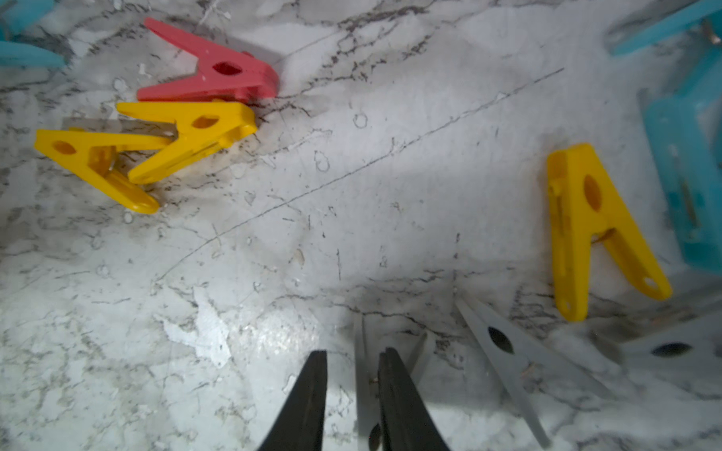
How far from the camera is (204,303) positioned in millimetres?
117

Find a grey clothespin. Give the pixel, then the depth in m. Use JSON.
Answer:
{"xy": [363, 352], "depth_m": 0.112}

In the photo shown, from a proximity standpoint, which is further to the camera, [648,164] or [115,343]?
[115,343]

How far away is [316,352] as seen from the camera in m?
0.092

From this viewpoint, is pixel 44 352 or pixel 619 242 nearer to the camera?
pixel 619 242

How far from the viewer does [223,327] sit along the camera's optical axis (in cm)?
11.7

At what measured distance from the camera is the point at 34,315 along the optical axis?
0.412 feet

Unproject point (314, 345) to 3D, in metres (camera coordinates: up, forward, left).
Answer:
(-0.047, 0.114, 0.020)

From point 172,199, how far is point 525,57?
152mm

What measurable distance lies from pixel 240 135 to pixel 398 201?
6.8 cm

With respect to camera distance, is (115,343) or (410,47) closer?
(410,47)

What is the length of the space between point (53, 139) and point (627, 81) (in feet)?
0.730

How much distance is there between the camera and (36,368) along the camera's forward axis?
12.8 cm

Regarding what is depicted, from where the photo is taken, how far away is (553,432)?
0.107 metres

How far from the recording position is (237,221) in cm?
11.2

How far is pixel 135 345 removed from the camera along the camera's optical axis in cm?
12.2

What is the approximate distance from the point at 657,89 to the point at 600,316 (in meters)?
0.078

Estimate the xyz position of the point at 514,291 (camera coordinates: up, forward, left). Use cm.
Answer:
(-2.3, 10.5, -5.9)
